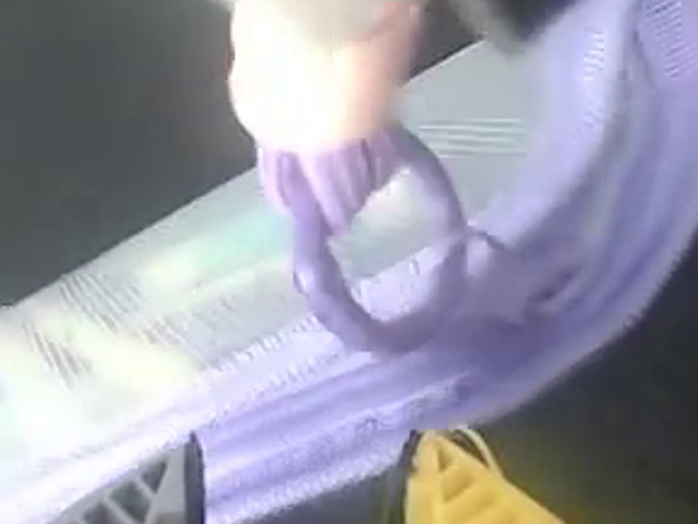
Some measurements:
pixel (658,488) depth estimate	22.2 centimeters.
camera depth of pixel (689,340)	22.2 centimeters.
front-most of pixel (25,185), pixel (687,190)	Pixel (687,190).
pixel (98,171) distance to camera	33.5 centimeters.
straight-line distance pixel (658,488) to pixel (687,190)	6.0 centimeters.
